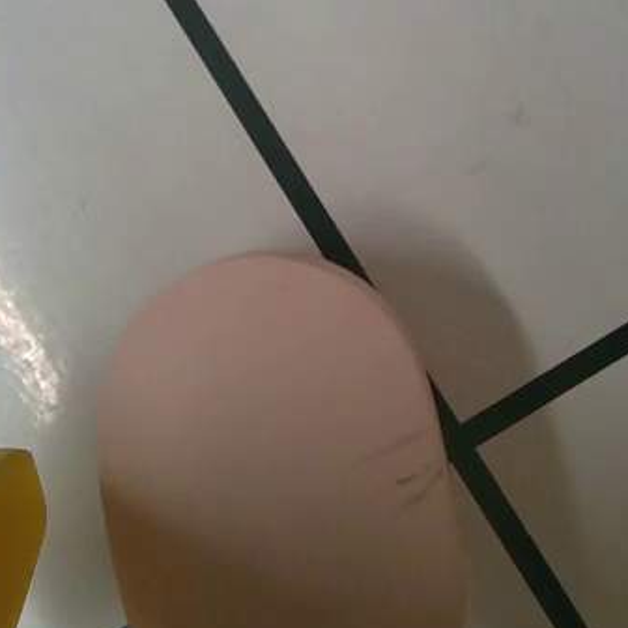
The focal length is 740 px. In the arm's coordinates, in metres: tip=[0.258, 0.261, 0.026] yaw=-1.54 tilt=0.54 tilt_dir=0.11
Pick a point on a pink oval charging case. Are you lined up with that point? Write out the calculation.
Pink oval charging case: at (281, 477)
Spot straight below the gripper: (352, 485)
Error right in the image ≈ -0.008 m
Error up in the image ≈ 0.003 m
Image right, in the arm's axes = (cos(yaw), sin(yaw)) = (cos(-1.54), sin(-1.54)) = (0.031, -1.000)
Image up, in the arm's axes = (-sin(yaw), cos(yaw)) = (1.000, 0.031)
Move = error right × image right + error up × image up = -0.008 × (0.031, -1.000) + 0.003 × (1.000, 0.031) = (0.003, 0.008) m
Goal = tip + move = (0.258, 0.261) + (0.003, 0.008) = (0.261, 0.269) m
Length of the move = √(0.003² + 0.008²) = 0.009 m
Lined up (within 0.02 m)? 0.009 < 0.02, so yes
